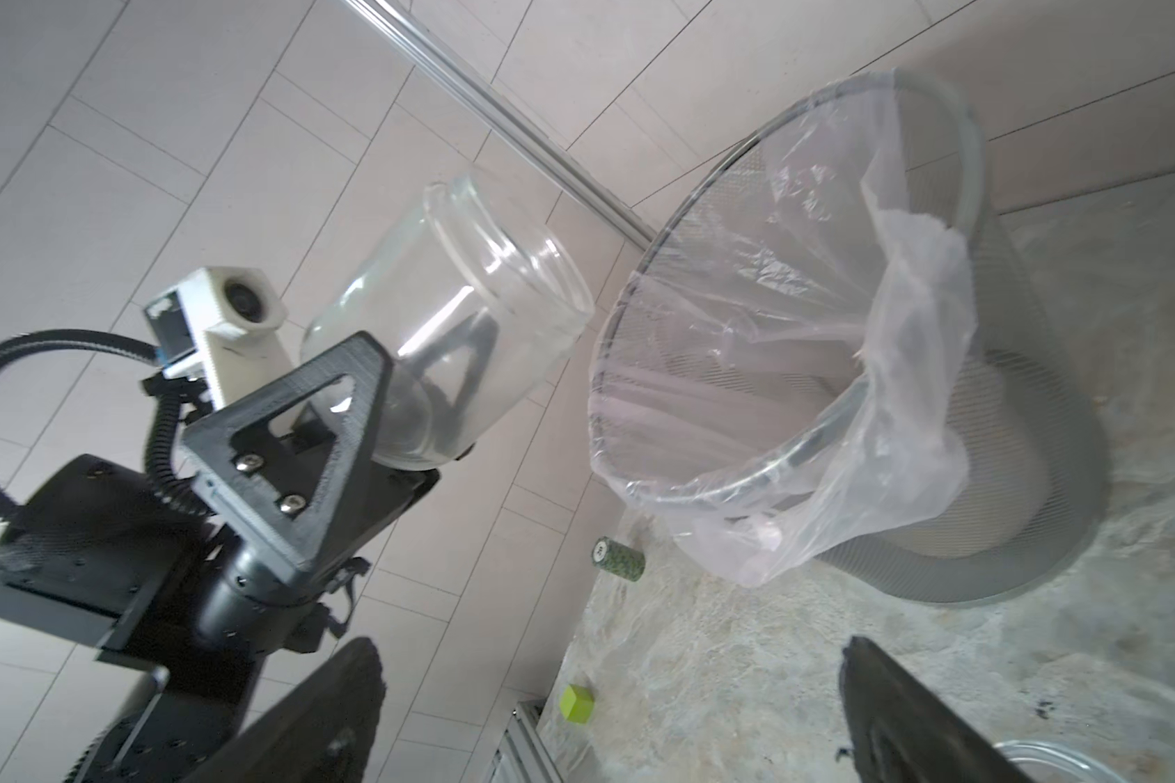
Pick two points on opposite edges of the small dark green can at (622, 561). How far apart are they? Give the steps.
Actual size ≈ 8.0 cm
Edges: (592, 548), (644, 570)
Size in pixels = √((644 − 592)² + (570 − 548)²) = 56 px
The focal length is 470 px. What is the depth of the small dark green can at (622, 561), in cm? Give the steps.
Distance from the camera = focal length × actual size ÷ size in pixels = 470 × 8.0 ÷ 56 = 67.1 cm
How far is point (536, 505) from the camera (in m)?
0.77
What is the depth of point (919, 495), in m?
0.18
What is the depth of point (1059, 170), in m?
0.42
